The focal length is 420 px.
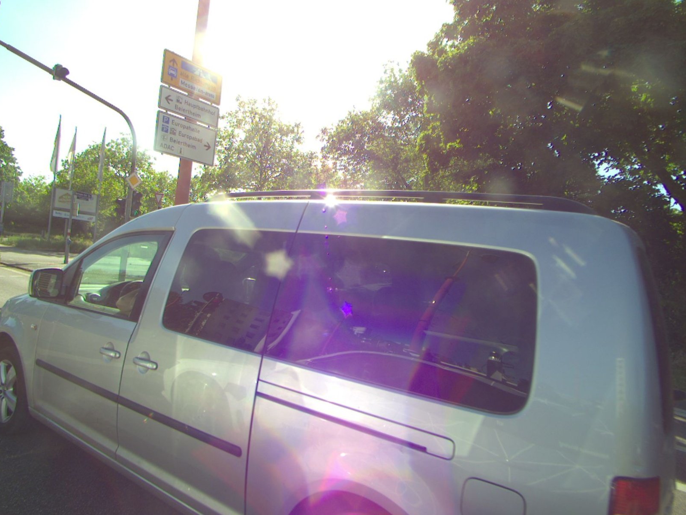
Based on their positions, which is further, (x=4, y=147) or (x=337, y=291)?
(x=4, y=147)

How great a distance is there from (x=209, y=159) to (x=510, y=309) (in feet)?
44.3

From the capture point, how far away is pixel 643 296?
1165 mm

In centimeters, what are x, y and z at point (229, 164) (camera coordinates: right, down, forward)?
(-922, -725, 3427)

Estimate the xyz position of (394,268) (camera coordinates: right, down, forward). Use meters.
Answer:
(0.20, 0.04, 1.68)

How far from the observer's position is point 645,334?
111 cm

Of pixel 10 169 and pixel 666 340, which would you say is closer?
pixel 666 340

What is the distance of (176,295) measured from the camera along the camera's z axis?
9.80 feet

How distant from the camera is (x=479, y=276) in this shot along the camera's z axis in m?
1.52

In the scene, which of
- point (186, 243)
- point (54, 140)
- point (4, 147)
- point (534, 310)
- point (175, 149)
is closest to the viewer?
point (534, 310)

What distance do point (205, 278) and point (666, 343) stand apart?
5.97ft

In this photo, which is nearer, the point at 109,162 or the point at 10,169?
the point at 109,162

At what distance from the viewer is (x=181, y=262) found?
2.28 meters

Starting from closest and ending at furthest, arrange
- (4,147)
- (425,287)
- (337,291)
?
(425,287) < (337,291) < (4,147)

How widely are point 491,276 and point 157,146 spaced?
42.1ft

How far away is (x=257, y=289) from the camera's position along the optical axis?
87.2 inches

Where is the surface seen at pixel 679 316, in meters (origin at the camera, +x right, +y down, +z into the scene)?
(0.92, 0.16, 1.19)

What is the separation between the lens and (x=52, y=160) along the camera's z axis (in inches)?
1285

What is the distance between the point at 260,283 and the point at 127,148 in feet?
142

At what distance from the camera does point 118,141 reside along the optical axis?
3969 cm

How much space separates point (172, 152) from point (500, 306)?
13.0 meters

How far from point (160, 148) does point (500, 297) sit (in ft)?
42.1

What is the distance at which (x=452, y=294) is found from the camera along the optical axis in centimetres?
153
